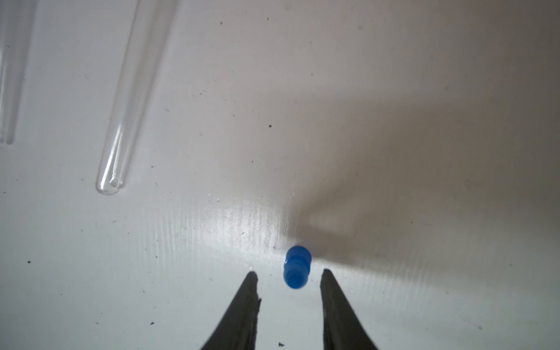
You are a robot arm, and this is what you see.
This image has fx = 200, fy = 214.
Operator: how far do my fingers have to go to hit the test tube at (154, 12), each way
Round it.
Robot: 8 cm to the left, then 12 cm up, then 9 cm forward
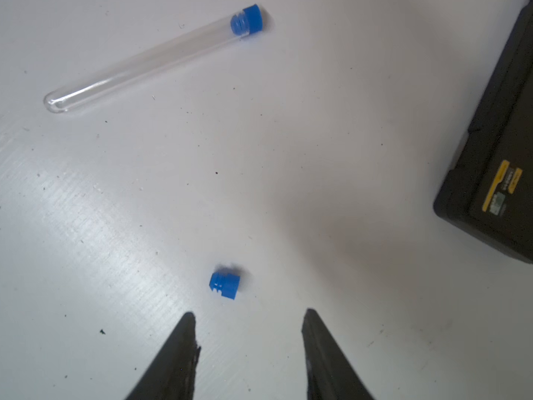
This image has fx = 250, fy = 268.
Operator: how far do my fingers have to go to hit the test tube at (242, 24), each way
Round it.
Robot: 0 cm to the left, then 10 cm up, then 15 cm forward
